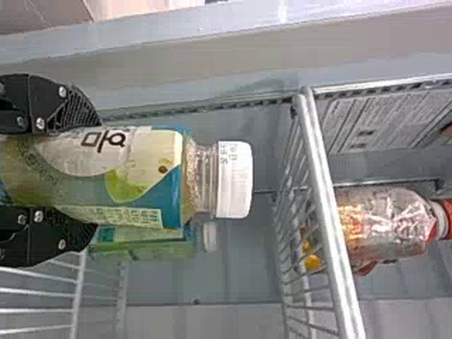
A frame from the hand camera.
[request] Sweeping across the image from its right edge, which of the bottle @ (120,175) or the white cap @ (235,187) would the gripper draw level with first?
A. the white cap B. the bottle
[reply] A
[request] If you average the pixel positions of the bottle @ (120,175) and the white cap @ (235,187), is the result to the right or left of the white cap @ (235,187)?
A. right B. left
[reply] B
